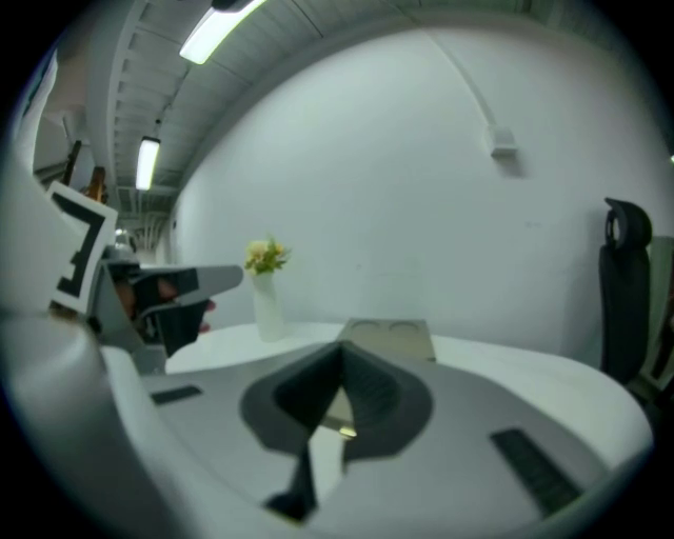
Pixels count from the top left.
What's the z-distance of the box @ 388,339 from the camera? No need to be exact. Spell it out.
thirty-seven centimetres
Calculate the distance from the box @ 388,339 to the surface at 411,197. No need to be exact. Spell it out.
forty-two centimetres
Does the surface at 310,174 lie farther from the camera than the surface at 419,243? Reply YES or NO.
YES
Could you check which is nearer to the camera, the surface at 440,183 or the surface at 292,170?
the surface at 440,183
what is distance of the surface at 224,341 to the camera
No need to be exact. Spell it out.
forty-five centimetres
